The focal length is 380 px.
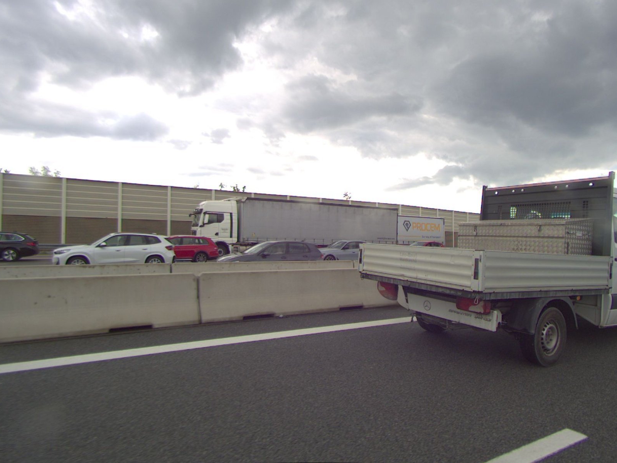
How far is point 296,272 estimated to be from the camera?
109 inches

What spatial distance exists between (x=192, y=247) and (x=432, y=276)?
18.2m

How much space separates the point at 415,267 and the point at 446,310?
95 centimetres

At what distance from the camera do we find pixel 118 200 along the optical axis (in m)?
33.3

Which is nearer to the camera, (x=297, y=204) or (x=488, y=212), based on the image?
(x=488, y=212)

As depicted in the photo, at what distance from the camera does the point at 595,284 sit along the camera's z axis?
5.04 meters

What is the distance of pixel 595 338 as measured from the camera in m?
5.43

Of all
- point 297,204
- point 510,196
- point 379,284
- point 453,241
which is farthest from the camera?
point 297,204

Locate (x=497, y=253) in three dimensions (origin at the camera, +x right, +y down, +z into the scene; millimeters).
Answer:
(2098, 232, 4144)

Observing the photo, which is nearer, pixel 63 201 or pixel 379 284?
pixel 379 284

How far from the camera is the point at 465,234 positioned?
13.2ft

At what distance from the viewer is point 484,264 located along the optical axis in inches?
150

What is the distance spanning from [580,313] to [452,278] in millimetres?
2631

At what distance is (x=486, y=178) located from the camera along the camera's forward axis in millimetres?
4613

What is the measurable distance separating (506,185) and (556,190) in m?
0.86

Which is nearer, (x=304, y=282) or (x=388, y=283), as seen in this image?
(x=304, y=282)

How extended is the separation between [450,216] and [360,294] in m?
1.65

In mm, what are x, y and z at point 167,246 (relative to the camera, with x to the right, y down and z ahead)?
(-5901, 627, 16174)

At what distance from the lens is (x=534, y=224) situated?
433 cm

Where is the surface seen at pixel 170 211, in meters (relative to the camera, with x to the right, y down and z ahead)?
(-12.62, -1.74, 35.26)

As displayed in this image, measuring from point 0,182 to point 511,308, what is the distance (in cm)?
3625

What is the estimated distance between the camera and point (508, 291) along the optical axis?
4.02 metres

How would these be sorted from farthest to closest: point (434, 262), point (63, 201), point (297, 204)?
point (63, 201) > point (297, 204) > point (434, 262)
